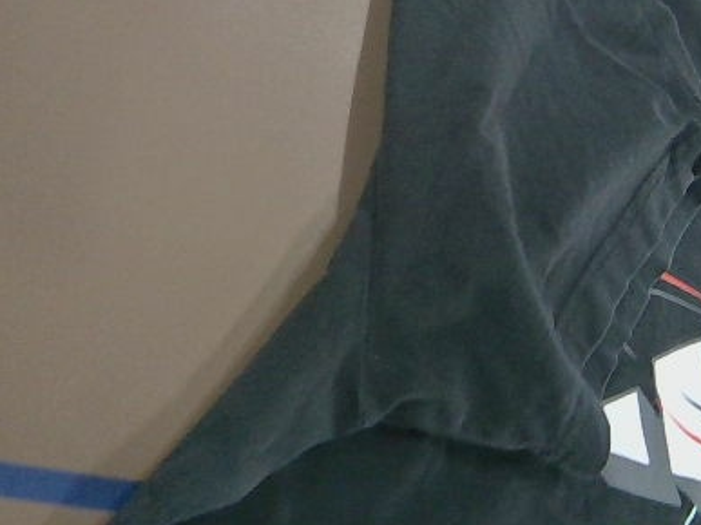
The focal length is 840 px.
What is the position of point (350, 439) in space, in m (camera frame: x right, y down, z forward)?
(0.000, 0.062, 0.304)

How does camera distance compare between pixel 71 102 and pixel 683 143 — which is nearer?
pixel 71 102

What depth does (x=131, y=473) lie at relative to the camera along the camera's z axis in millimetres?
274

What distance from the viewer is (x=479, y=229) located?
312 mm

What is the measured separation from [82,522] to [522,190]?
208 mm

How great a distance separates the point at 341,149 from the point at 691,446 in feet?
0.679

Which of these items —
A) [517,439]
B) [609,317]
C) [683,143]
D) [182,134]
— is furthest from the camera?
[683,143]

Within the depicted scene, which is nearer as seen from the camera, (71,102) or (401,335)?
(71,102)

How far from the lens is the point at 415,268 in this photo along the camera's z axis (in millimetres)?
311

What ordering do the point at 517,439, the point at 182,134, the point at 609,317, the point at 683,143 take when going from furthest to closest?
the point at 683,143, the point at 609,317, the point at 517,439, the point at 182,134

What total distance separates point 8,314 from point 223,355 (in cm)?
6.9

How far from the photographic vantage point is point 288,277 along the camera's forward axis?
12.07 inches

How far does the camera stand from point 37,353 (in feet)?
0.872

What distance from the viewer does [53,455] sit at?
0.866 feet

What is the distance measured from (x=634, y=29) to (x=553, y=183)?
104mm

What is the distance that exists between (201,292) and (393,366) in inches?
2.86

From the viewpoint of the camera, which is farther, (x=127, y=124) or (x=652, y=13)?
(x=652, y=13)

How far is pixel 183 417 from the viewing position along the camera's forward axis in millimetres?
283

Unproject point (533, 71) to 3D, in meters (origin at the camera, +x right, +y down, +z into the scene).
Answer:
(0.082, -0.085, 0.367)

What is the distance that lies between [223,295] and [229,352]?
0.019 m

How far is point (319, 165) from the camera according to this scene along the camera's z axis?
1.046 feet

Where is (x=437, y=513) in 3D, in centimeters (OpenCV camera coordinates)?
(3.2, 9.1, 31.3)

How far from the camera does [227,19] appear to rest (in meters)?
0.309
